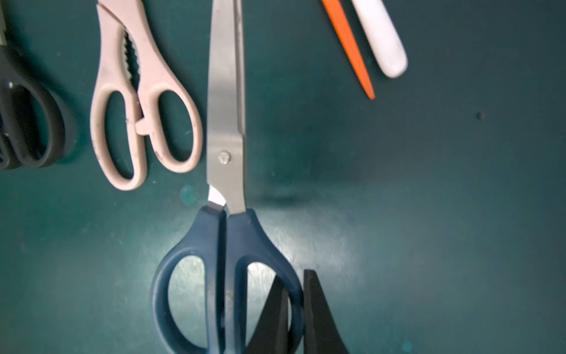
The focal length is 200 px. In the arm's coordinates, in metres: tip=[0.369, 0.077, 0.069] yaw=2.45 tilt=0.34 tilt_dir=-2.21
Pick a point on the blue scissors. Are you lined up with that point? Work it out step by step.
Blue scissors: pixel (195, 244)
Where the gripper would land: (294, 290)
Error right in the picture ≈ -0.042 m
Error up in the picture ≈ 0.024 m
Picture right, in the arm's axes = (cos(yaw), sin(yaw)) = (cos(2.45), sin(2.45)) = (-0.770, 0.638)
Picture up, in the arm's axes = (-sin(yaw), cos(yaw)) = (-0.638, -0.770)
Move = error right × picture right + error up × picture up = -0.042 × (-0.770, 0.638) + 0.024 × (-0.638, -0.770) = (0.017, -0.045) m
Goal = tip + move = (0.369, 0.077) + (0.017, -0.045) = (0.386, 0.032) m
Length of the move = √(0.017² + (-0.045)²) = 0.048 m
Lined up (within 0.02 m)? 0.048 ≥ 0.02, so no
